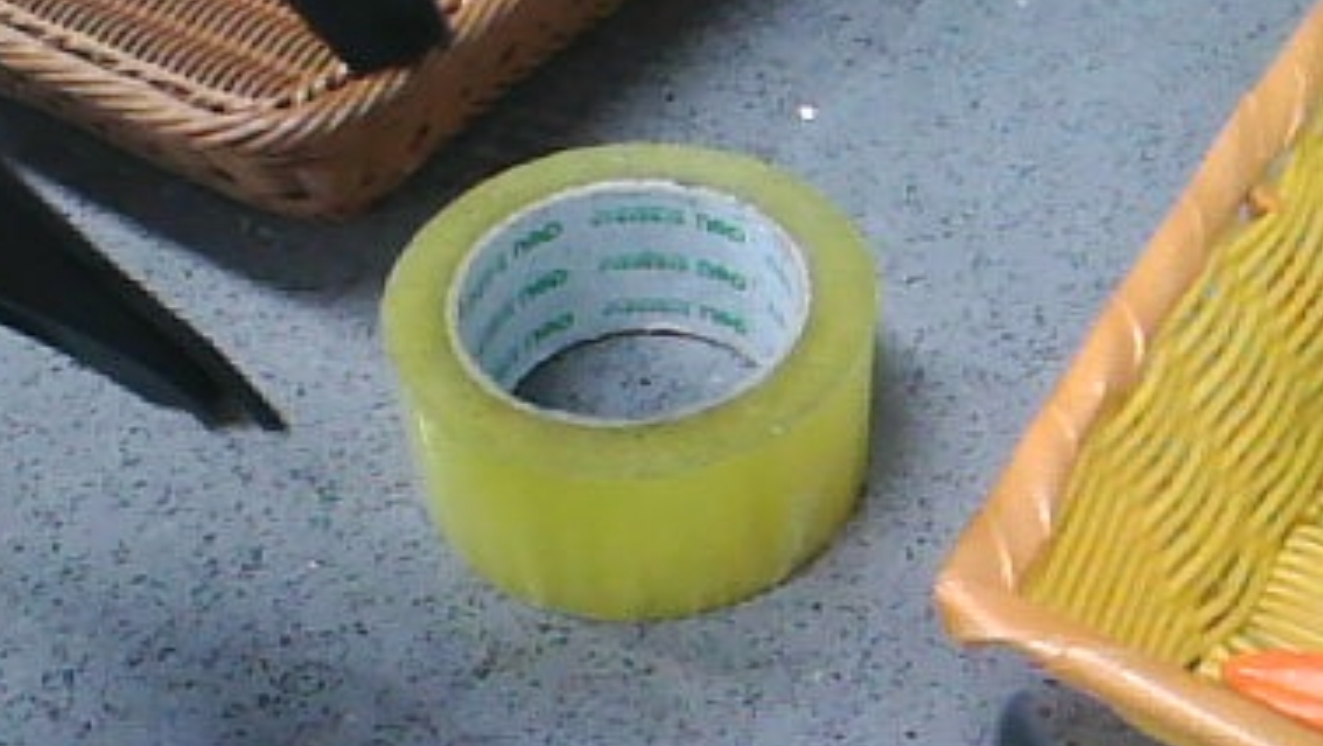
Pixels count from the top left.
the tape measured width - 101 mm
